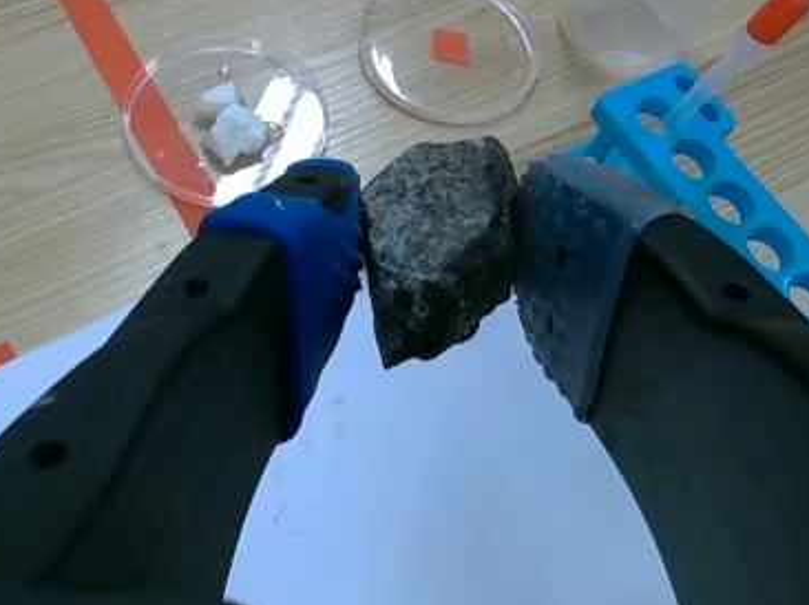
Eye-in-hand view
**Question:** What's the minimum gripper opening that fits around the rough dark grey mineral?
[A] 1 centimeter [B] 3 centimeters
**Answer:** [B] 3 centimeters

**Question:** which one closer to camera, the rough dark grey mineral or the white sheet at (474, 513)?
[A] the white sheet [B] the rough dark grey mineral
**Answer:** [B] the rough dark grey mineral

